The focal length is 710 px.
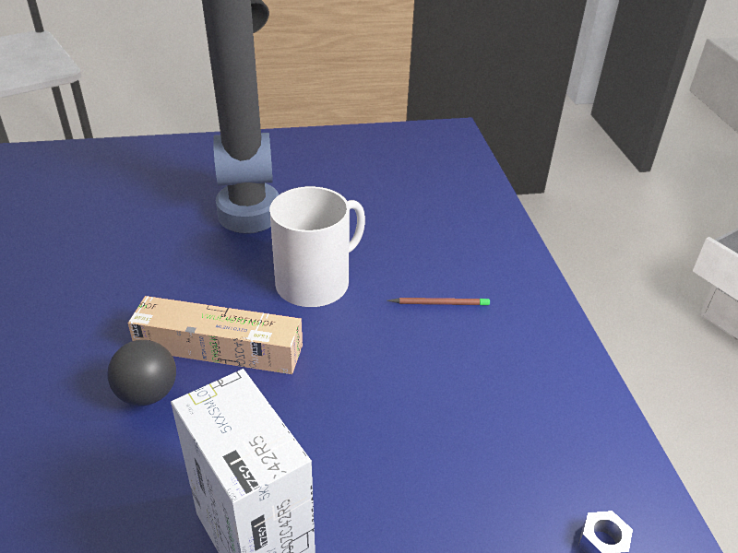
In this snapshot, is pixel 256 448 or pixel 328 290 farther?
pixel 328 290

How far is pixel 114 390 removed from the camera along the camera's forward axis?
70.1cm

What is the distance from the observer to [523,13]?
2156 mm

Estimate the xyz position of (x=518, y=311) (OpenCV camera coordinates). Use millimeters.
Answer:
(180, 43, 858)

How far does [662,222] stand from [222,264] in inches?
78.84

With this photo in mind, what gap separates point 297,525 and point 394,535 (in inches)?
4.86

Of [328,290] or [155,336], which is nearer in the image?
[155,336]

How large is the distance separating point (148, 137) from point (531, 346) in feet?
2.318

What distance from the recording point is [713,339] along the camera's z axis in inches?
80.78

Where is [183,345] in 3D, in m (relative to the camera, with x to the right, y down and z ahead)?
(-0.201, 0.074, 0.771)

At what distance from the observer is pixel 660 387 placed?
1906mm

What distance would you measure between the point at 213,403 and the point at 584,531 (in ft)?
1.105

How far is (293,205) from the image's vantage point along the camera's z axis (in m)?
0.858

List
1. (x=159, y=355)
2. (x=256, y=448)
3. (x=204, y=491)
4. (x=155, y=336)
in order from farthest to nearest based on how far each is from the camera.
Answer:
(x=155, y=336) → (x=159, y=355) → (x=204, y=491) → (x=256, y=448)

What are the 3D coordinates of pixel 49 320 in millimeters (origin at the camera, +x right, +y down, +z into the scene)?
(-370, 51, 825)

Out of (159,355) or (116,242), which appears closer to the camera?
(159,355)

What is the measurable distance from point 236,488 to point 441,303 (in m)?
0.431

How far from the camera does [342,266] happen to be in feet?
2.763

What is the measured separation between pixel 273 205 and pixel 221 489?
1.316ft

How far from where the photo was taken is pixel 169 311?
77.9 centimetres

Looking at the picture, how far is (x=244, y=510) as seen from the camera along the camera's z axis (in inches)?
19.18

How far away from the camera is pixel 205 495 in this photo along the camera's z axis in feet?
1.841

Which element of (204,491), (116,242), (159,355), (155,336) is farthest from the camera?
(116,242)
